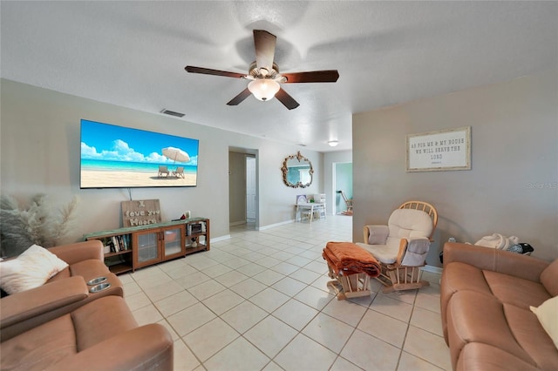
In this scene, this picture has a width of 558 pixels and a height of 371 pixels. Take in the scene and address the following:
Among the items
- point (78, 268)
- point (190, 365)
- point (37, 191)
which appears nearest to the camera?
point (190, 365)

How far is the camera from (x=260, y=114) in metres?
3.26

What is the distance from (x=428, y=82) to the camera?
2.24 m

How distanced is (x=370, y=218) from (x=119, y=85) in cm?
389

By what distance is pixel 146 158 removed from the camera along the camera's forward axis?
9.95 feet

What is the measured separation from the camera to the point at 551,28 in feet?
4.72

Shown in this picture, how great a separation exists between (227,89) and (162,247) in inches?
99.3

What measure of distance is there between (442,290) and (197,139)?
3941 millimetres

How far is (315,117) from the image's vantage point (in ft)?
11.1

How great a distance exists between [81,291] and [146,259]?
1819mm

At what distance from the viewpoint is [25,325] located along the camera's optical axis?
42.1 inches

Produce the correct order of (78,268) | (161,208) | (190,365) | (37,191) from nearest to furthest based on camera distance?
(190,365) < (78,268) < (37,191) < (161,208)

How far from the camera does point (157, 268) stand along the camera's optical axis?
2.86m

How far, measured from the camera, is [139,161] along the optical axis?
9.72ft

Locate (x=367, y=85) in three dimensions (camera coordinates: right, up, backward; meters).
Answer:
(1.05, 1.18, -2.31)

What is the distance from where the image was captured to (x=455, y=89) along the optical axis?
2.40 m

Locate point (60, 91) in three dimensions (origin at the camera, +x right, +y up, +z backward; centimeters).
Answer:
(-272, 117, -243)

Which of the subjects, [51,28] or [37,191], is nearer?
[51,28]

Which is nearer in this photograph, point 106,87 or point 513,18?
point 513,18

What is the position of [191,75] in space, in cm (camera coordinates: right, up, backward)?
(-93, 117, -208)

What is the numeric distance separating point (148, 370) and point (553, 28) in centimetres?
323

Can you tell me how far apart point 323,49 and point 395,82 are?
1.09 m

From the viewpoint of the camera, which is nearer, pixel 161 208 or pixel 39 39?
pixel 39 39
